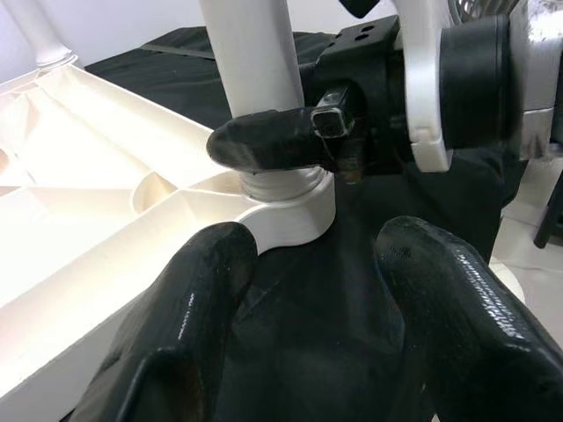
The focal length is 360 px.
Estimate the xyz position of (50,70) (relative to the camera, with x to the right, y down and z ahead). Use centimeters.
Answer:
(-30.0, -17.9, 46.1)

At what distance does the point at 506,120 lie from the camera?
12.1cm

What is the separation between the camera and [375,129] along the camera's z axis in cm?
13.9

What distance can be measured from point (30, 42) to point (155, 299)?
0.590 meters

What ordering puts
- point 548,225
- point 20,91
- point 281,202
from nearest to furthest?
point 281,202, point 20,91, point 548,225

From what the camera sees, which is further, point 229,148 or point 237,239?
point 229,148

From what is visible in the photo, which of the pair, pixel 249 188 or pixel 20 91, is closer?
pixel 249 188

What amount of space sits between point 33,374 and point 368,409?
0.419 feet

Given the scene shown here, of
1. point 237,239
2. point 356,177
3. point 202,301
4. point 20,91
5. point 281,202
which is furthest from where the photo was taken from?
point 20,91

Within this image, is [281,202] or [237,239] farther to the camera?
[281,202]

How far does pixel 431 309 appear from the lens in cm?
7.1

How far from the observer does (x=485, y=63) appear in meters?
0.116

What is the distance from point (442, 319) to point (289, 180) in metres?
0.130

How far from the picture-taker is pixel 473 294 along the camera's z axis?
63 millimetres

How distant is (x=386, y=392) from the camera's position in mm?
152

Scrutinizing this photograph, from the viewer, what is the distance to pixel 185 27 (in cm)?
68.3

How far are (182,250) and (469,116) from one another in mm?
106

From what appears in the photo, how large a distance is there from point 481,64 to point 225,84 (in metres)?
0.111

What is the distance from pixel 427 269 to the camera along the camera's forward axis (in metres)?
0.073

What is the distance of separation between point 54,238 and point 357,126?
21.3 cm

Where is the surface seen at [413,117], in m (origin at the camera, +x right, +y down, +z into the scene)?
(0.044, -0.032, 0.123)

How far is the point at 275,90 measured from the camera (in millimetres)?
168

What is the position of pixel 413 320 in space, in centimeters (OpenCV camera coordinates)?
(2.8, 2.4, 7.8)
